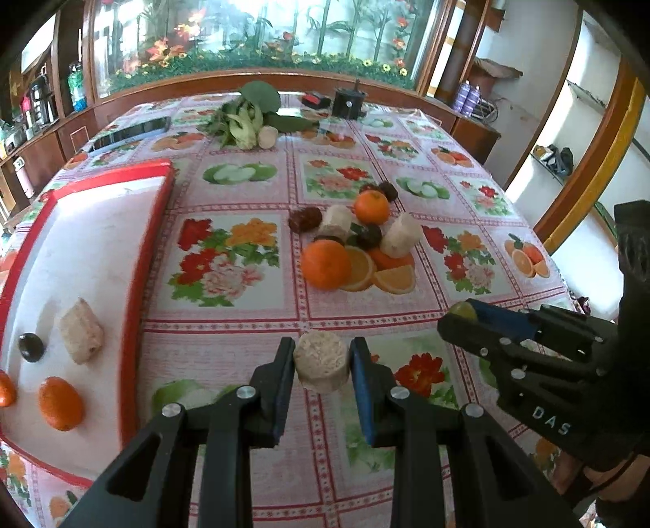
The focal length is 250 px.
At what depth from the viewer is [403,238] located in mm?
201

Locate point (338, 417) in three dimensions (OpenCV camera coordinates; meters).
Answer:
(0.009, 0.092, 0.130)

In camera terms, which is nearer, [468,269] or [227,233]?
[227,233]

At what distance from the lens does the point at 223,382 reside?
13.1cm

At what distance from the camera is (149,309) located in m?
0.147

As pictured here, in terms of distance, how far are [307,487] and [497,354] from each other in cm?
12.5

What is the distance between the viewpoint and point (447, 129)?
3.855ft

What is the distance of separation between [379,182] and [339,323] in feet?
0.665

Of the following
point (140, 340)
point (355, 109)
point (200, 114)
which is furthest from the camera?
point (355, 109)

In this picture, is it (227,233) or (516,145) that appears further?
(516,145)

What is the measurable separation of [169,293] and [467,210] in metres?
0.358

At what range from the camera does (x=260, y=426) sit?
0.208 ft

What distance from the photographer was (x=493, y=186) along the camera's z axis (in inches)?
14.11

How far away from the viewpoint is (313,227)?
0.214 metres

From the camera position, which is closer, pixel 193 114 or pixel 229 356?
pixel 229 356

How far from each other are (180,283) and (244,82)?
1.176 m

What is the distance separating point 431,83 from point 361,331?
1668 millimetres

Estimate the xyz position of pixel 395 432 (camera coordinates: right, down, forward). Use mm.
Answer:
(22, 51, 61)

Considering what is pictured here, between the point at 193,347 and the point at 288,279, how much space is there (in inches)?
3.36

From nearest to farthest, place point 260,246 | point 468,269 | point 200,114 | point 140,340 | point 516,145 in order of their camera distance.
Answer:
point 140,340 < point 260,246 < point 468,269 < point 200,114 < point 516,145

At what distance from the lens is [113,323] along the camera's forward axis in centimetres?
13.1

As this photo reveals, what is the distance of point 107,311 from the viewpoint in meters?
0.134

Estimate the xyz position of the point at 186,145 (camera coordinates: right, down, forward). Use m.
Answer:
(-0.202, -0.179, 0.300)
